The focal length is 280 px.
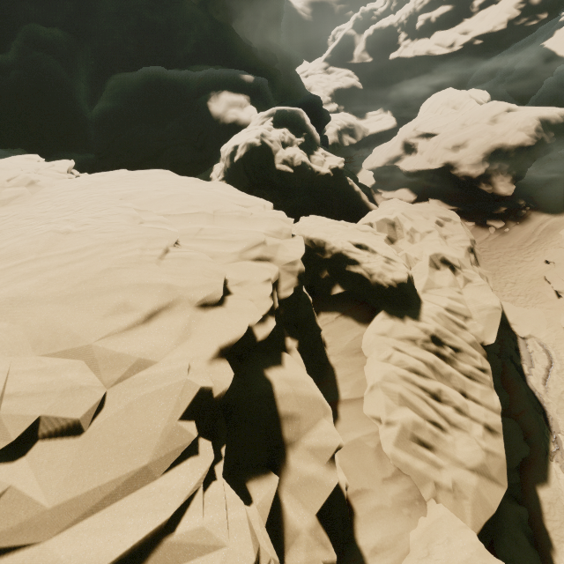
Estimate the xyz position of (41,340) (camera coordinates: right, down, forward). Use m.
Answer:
(-4.43, 1.08, 5.20)

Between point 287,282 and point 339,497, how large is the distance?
6087 mm

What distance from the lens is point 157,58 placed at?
29.6m

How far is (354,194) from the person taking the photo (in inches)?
812

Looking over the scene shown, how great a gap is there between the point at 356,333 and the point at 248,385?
6.13 m

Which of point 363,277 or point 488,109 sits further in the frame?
point 488,109

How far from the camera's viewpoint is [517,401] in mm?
12812

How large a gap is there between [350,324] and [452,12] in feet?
173

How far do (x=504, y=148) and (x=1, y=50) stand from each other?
43.0 metres

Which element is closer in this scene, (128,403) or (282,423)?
(128,403)

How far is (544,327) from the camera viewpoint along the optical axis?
1554 centimetres

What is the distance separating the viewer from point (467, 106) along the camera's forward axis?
2922 centimetres

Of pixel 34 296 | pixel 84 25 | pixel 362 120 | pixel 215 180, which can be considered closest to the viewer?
pixel 34 296

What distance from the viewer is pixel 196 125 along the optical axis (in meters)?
23.7

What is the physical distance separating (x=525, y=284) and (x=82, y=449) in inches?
924

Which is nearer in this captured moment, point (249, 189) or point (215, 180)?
point (249, 189)

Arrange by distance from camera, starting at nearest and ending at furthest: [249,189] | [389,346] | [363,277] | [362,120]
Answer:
1. [389,346]
2. [363,277]
3. [249,189]
4. [362,120]

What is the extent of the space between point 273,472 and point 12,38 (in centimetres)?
3693

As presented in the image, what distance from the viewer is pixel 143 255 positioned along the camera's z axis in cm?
714

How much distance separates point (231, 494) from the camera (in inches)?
175

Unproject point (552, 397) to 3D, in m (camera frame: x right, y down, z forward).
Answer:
(12.29, 5.23, 12.84)

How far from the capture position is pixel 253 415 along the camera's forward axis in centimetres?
628

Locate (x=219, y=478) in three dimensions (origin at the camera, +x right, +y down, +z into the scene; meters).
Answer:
(-1.02, 3.21, 4.62)
